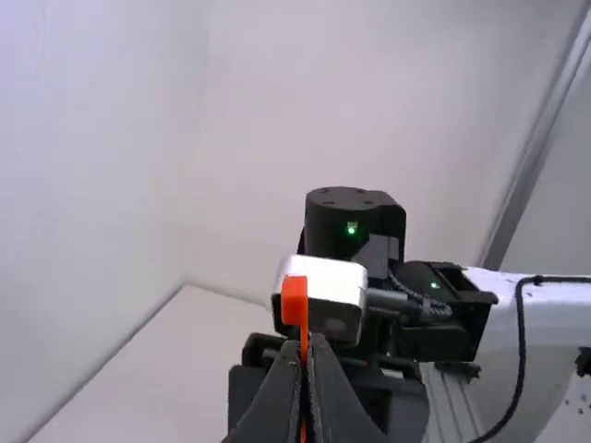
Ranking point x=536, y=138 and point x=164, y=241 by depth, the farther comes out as point x=164, y=241.
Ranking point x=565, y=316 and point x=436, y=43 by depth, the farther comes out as point x=436, y=43.
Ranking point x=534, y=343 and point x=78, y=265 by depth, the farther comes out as point x=78, y=265.
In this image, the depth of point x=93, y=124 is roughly 572mm.
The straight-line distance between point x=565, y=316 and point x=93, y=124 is 664mm.
